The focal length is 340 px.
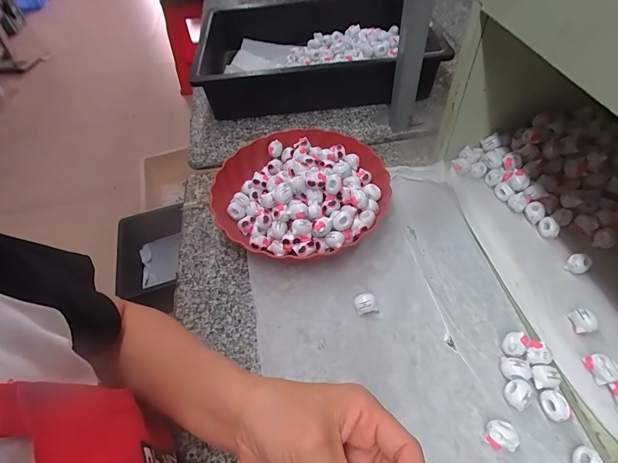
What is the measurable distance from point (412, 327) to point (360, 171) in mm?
236

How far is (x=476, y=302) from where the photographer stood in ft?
1.313

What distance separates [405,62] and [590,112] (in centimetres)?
26.4

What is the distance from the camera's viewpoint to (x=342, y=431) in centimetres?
19.6

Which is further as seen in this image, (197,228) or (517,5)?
(197,228)

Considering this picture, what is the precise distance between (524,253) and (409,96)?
1.001ft

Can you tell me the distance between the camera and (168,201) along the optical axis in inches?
67.12

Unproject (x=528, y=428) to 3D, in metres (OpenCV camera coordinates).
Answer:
(0.205, 0.184, 0.317)

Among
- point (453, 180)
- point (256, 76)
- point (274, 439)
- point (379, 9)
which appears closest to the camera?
point (274, 439)

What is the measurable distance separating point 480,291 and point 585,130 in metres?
0.286

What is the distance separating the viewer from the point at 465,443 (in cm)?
31.5

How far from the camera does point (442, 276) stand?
16.66 inches

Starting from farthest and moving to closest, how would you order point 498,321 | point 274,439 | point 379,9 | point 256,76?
point 379,9 → point 256,76 → point 498,321 → point 274,439

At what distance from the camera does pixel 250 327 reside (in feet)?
1.314

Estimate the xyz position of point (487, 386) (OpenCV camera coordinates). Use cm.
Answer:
(18.0, 15.6, 34.3)

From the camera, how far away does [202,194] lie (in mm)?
548

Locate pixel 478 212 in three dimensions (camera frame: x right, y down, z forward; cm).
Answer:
(23.2, -2.6, 46.4)

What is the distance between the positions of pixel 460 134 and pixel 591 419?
1.190 feet

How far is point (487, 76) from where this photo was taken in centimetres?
43.0

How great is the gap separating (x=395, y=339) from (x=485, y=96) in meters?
0.336

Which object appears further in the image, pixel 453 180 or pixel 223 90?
pixel 223 90

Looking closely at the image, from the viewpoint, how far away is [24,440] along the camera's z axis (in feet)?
0.534
